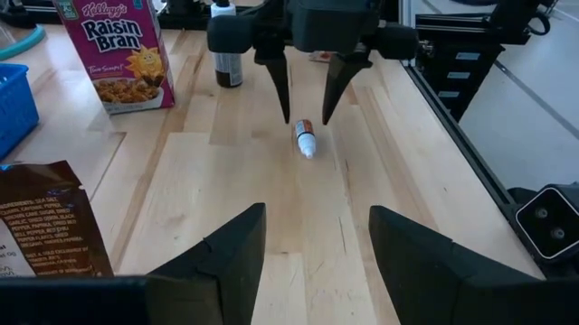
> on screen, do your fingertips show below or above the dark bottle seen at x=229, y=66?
Below
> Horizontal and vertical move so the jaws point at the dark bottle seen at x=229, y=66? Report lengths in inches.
Left by 3.5 inches, then up by 1.8 inches
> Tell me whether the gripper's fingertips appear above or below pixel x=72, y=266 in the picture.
Above
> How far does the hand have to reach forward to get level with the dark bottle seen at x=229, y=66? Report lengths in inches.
Roughly 11.3 inches
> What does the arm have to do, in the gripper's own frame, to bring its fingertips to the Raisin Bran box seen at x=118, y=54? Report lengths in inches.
Left by 7.2 inches, then up by 2.4 inches, then forward by 8.2 inches
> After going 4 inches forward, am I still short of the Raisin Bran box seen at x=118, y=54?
Yes
